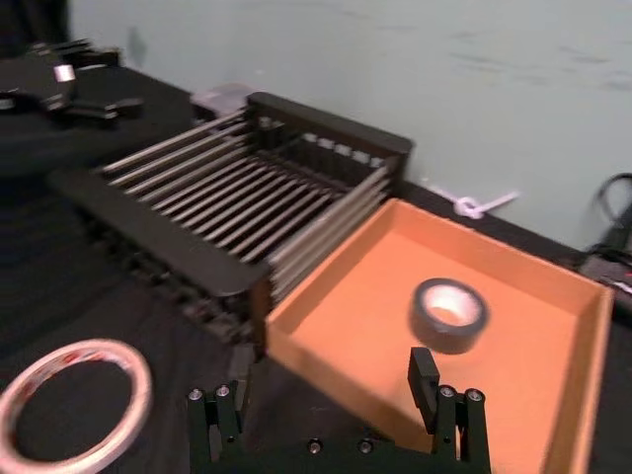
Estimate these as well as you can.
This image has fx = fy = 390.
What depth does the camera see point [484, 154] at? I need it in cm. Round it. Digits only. 43
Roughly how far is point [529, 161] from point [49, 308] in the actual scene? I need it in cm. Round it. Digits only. 47
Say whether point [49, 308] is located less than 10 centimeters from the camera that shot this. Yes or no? no
